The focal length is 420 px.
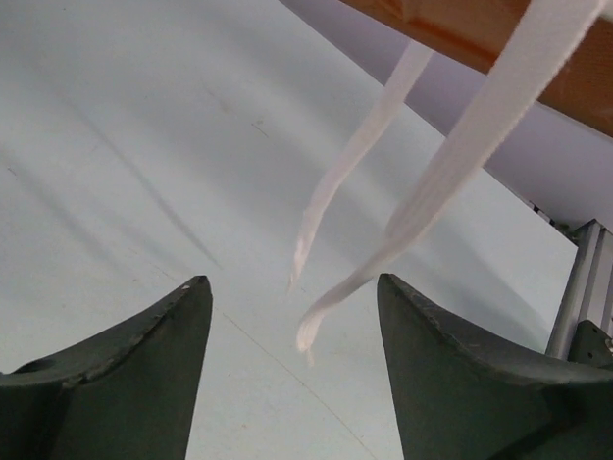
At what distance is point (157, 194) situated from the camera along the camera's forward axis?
1.236ft

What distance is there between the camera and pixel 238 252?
375 millimetres

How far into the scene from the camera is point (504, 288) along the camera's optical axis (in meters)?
0.48

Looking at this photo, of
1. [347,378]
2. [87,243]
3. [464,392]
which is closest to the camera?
[464,392]

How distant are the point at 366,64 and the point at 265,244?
15.83 inches

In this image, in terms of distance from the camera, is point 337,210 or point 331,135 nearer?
point 337,210

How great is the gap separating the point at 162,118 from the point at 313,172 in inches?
6.65

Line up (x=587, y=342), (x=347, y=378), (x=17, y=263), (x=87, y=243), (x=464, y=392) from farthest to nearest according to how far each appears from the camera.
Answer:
1. (x=587, y=342)
2. (x=347, y=378)
3. (x=87, y=243)
4. (x=17, y=263)
5. (x=464, y=392)

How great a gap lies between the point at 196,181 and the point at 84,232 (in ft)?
0.37

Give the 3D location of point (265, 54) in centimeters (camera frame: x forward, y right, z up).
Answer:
(56.2, -5.5, 23.5)

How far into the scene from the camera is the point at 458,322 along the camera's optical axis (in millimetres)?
100

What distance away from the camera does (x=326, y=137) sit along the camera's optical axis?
0.51 m

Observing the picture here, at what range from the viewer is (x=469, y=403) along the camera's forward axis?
70 mm

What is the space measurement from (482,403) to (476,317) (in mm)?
410

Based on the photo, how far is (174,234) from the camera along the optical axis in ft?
1.18

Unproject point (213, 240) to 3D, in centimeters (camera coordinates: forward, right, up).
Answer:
(37.2, -8.3, -1.0)

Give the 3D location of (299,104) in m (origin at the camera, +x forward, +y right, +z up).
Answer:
(0.530, -0.009, 0.158)

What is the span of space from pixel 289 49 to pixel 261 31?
47 millimetres

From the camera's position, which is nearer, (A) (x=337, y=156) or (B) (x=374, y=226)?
(B) (x=374, y=226)

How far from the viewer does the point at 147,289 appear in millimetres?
325

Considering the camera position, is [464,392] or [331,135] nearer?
[464,392]

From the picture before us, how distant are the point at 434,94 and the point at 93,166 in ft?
1.66

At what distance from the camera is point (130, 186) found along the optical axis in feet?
1.22
